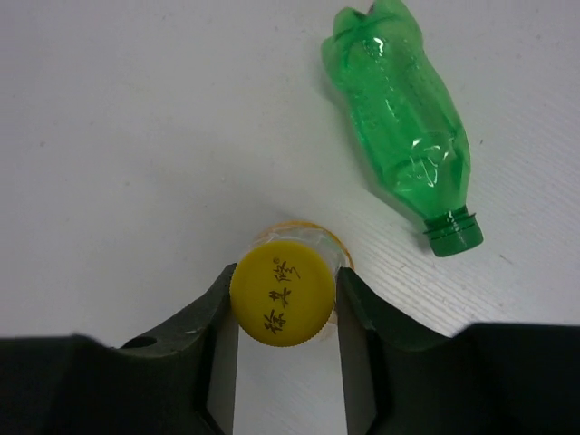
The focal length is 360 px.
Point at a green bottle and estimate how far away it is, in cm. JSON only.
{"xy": [399, 109], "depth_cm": 21.0}
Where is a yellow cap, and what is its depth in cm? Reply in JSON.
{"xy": [282, 297], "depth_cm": 10.8}
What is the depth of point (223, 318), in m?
0.091
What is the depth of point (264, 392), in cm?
24.6
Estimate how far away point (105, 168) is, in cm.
27.9
